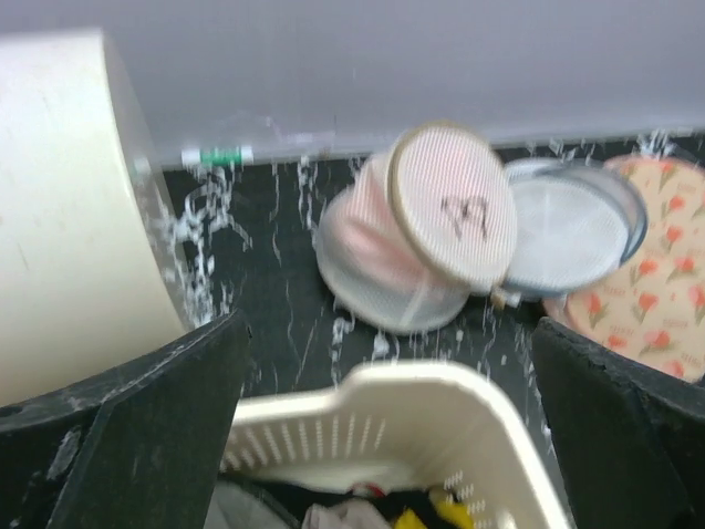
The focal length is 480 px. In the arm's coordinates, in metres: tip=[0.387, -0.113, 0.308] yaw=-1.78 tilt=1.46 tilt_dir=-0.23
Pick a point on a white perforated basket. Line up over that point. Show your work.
White perforated basket: pixel (417, 426)
Going straight down, the gripper lands at: (344, 482)
Error right in the picture ≈ 0.041 m
Error up in the picture ≈ 0.018 m
Picture right, in the arm's axes = (cos(yaw), sin(yaw)) = (cos(-1.78), sin(-1.78)) = (-0.208, -0.978)
Picture up, in the arm's axes = (-sin(yaw), cos(yaw)) = (0.978, -0.208)
Move = error right · picture right + error up · picture up = 0.041 · (-0.208, -0.978) + 0.018 · (0.978, -0.208) = (0.009, -0.044) m
New position = tip + move = (0.387, -0.113) + (0.009, -0.044) = (0.396, -0.157) m
Length of the move = √(0.009² + (-0.044)²) = 0.045 m
Already lined up (within 0.02 m)? 0.045 ≥ 0.02, so no
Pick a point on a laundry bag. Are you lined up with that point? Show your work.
Laundry bag: pixel (417, 227)
Going straight down, the gripper lands at: (344, 482)
Error right in the picture ≈ 0.044 m
Error up in the picture ≈ 0.174 m
Picture right, in the arm's axes = (cos(yaw), sin(yaw)) = (cos(-1.78), sin(-1.78)) = (-0.208, -0.978)
Picture up, in the arm's axes = (-sin(yaw), cos(yaw)) = (0.978, -0.208)
Move = error right · picture right + error up · picture up = 0.044 · (-0.208, -0.978) + 0.174 · (0.978, -0.208) = (0.161, -0.079) m
New position = tip + move = (0.387, -0.113) + (0.161, -0.079) = (0.548, -0.192) m
Length of the move = √(0.161² + (-0.079)²) = 0.179 m
Lined up (within 0.02 m)? 0.179 ≥ 0.02, so no
